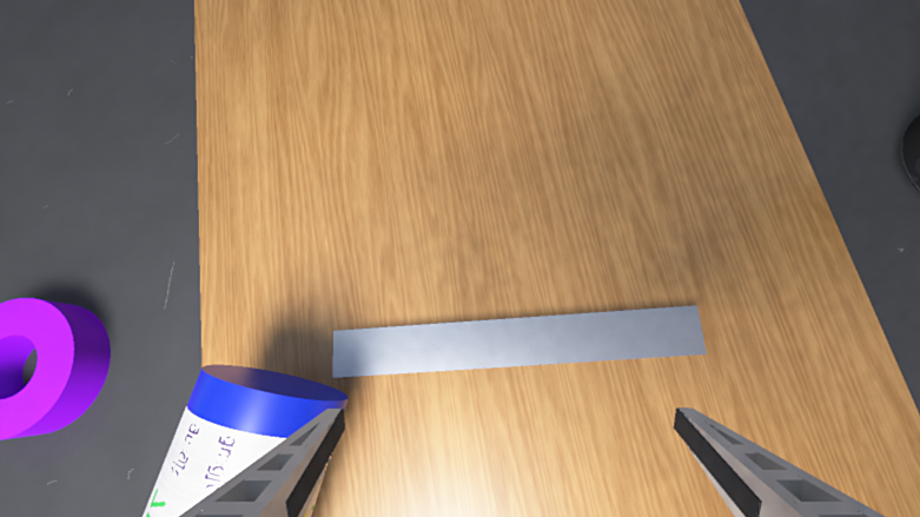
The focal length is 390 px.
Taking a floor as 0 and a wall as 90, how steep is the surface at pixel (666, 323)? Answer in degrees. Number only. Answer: 0
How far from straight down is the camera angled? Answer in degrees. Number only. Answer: 18
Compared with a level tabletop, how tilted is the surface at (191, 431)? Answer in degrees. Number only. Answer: 22
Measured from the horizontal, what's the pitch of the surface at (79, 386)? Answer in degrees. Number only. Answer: 90
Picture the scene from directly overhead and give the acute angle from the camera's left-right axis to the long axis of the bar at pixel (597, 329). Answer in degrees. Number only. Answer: 3
